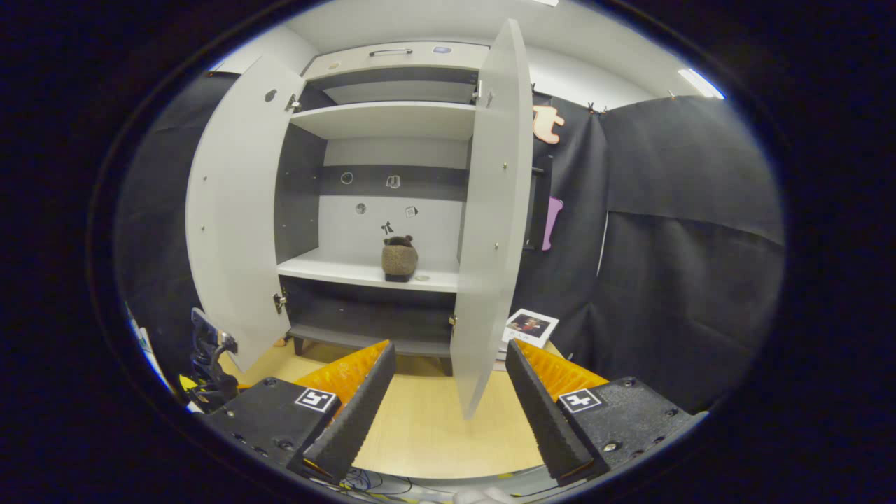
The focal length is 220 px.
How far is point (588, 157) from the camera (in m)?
0.908
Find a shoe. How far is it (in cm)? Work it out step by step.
Pixel: (400, 258)
Opposite edges: (381, 258), (418, 258)
Apparent size = 418 − 381 = 37 px
True size ≈ 8.1 cm
Depth = focal length × true size / apparent size = 220 × 8.1 / 37 = 48.2 cm
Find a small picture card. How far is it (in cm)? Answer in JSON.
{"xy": [530, 327], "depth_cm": 72.7}
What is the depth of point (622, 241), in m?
0.861
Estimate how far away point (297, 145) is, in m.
0.439
